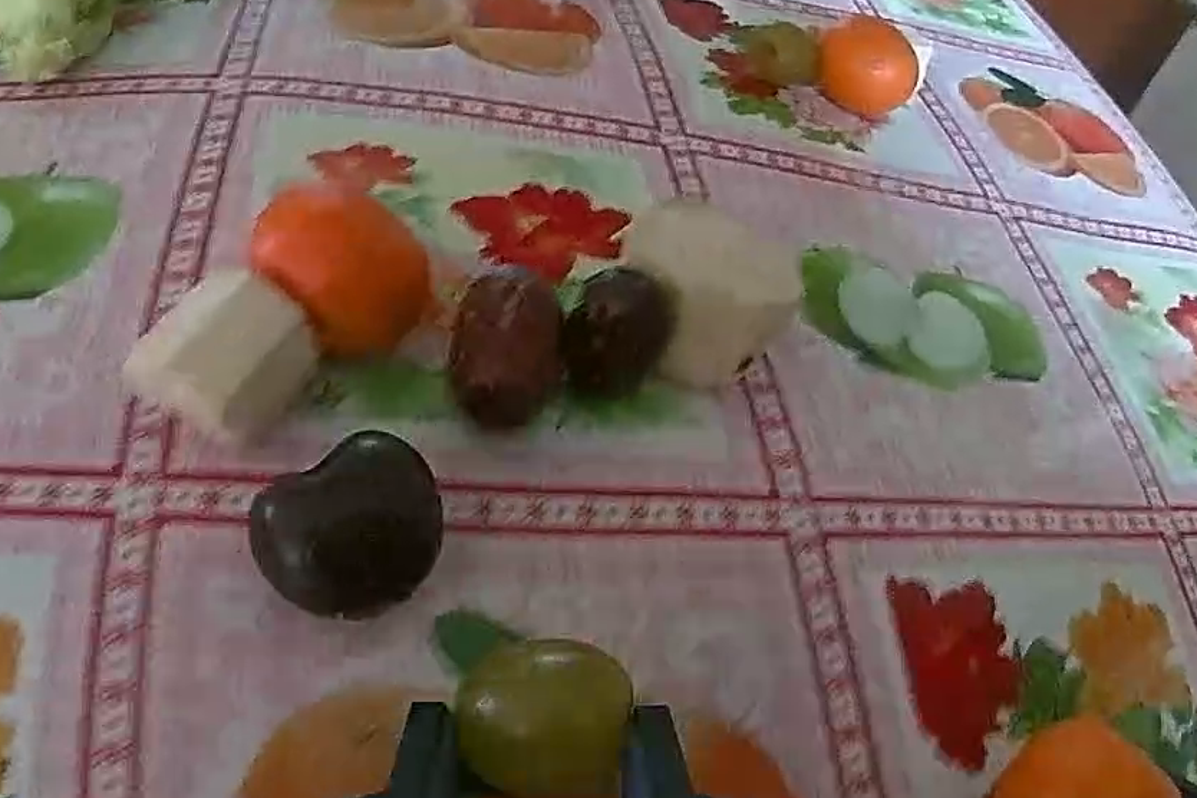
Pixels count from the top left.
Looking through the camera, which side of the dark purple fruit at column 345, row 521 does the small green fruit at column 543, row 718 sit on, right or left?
right
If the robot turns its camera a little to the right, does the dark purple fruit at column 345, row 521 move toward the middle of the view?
no
